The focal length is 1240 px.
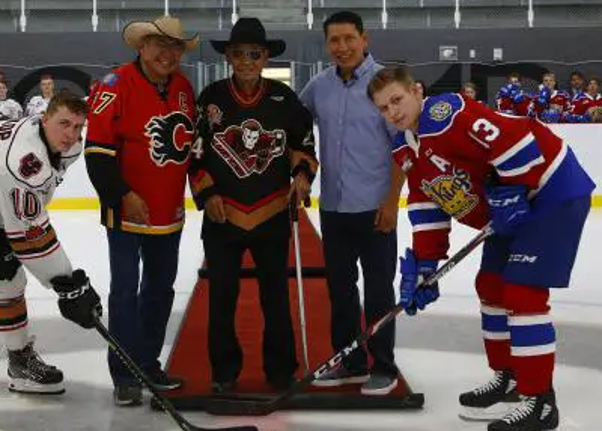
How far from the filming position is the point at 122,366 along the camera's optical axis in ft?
13.2

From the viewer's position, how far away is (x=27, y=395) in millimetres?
4155

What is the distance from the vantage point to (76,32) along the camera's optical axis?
11.7 meters

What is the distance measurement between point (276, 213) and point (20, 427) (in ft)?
3.41

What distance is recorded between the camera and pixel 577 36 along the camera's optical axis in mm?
12077

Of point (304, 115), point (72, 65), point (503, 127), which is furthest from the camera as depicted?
point (72, 65)

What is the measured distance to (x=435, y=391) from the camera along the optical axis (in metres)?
4.25

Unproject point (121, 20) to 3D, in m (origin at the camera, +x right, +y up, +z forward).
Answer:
(-1.74, 1.89, 11.89)

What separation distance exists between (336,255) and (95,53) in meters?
8.04

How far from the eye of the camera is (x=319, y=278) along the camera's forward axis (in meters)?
6.19

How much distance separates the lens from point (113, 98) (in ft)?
12.8

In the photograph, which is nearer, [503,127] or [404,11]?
[503,127]

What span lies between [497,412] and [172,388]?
1.04m

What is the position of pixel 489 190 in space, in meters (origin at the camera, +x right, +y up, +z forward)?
(0.52, 0.07, 3.47)

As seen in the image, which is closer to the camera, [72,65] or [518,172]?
[518,172]

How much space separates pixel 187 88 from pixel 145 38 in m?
0.22

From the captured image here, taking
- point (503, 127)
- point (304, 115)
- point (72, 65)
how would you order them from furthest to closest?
point (72, 65) → point (304, 115) → point (503, 127)

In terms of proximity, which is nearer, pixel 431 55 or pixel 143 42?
pixel 143 42

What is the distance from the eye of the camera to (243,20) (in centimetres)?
393

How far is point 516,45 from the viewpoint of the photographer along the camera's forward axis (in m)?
12.0

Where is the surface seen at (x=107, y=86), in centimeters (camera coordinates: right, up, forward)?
(-62, 41, 394)

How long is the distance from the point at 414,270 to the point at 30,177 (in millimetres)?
1158

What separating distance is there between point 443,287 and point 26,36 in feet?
21.5
